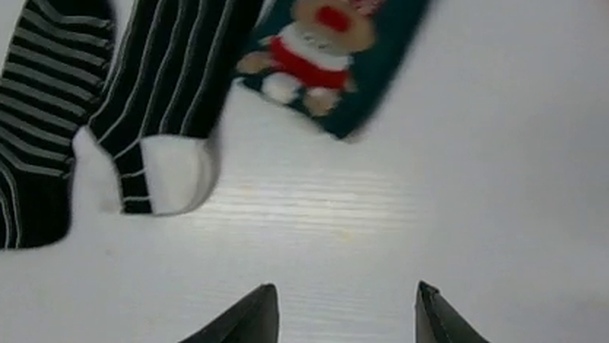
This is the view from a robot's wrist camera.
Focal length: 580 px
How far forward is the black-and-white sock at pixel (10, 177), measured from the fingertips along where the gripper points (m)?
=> 0.205 metres
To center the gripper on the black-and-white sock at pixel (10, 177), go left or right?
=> left
